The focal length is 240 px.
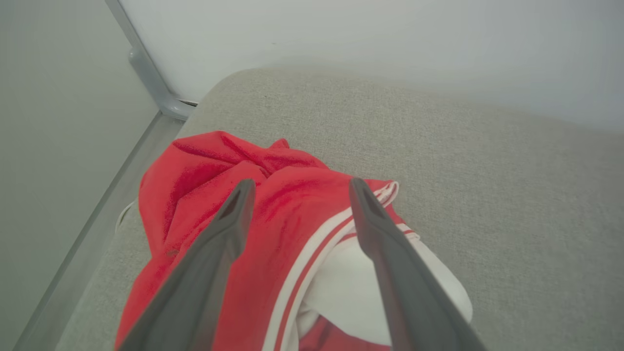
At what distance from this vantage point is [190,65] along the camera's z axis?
23.42 inches

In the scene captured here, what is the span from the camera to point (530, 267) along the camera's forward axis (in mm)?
199

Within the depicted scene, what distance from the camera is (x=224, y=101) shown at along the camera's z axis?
326 millimetres

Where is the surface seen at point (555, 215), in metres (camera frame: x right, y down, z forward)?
(0.247, 0.048, 0.227)

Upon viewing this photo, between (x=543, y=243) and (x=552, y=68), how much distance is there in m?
0.335

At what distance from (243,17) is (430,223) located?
18.81 inches

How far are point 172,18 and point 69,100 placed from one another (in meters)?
0.259

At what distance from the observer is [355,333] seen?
14.5 cm

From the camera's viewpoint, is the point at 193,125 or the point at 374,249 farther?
the point at 193,125

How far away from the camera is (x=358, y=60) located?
0.459m

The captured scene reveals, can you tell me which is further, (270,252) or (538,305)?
(538,305)

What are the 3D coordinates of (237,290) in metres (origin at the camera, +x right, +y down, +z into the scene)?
(-0.044, 0.075, 0.144)

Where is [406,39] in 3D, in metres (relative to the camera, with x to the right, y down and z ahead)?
(0.166, -0.221, 0.403)

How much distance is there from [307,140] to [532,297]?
0.250 metres

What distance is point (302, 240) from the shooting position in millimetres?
165

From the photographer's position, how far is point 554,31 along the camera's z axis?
1.074 ft

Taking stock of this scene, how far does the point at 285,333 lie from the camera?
0.456 ft

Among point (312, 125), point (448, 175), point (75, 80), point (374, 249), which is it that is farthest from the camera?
point (75, 80)

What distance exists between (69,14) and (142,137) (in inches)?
11.84

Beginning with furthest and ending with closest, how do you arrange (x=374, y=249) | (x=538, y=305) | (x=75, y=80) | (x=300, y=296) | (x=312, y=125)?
(x=75, y=80), (x=312, y=125), (x=538, y=305), (x=300, y=296), (x=374, y=249)

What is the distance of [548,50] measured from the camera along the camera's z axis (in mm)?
350

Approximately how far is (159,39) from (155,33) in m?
0.014
